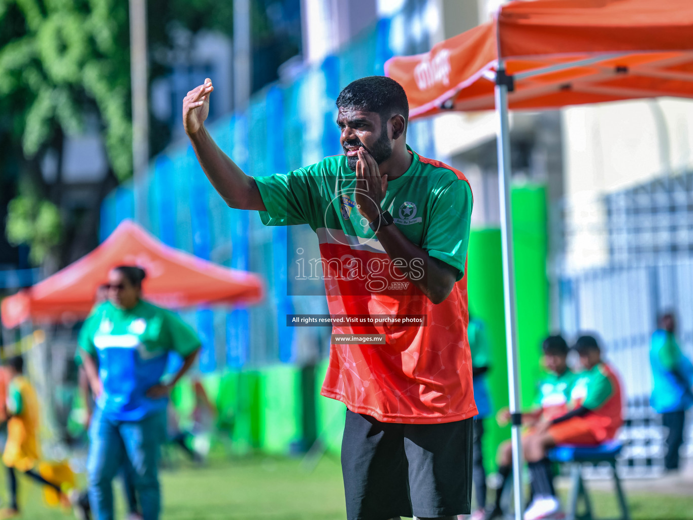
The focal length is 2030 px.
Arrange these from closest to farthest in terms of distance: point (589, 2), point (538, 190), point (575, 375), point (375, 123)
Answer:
point (375, 123) → point (589, 2) → point (575, 375) → point (538, 190)

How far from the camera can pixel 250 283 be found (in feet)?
94.4

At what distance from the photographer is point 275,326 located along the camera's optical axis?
1420 inches

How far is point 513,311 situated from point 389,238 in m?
4.43

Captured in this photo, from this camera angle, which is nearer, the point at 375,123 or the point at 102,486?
the point at 375,123

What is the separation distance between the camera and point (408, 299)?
21.7 feet

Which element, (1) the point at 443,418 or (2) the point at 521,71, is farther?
(2) the point at 521,71

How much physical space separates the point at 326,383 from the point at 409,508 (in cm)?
53

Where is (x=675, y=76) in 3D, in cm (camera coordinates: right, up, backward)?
(201, 112, -1241)

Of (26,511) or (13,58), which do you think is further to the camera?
(13,58)

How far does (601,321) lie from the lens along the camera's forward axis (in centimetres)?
2438

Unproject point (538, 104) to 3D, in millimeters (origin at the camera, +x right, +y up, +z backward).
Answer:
(1332, 1074, -14071)

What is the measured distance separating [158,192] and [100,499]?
3630 centimetres

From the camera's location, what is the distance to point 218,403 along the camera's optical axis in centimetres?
3748

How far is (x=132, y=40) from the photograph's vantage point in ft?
180

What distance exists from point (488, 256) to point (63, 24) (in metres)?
36.3

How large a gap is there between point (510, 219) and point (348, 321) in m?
4.12

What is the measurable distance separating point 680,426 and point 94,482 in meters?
9.17

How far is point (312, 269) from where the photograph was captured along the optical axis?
22.7 ft

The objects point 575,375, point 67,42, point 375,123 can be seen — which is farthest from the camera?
point 67,42

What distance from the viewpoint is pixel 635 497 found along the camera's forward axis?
1863 cm

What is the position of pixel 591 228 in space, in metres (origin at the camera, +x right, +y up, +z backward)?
(2.75, 0.35, -22.85)

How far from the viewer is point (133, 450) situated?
13.0 meters
